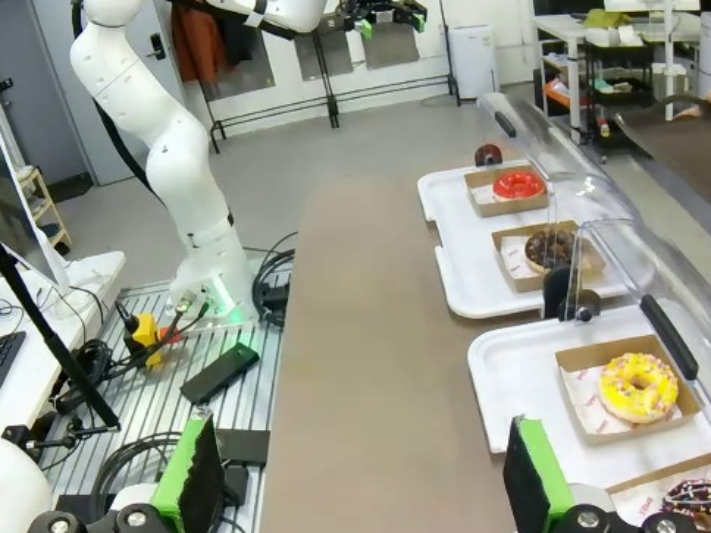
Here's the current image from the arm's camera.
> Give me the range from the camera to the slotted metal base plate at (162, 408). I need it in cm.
89.4
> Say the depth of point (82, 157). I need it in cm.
413.1
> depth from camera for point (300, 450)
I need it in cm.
59.5
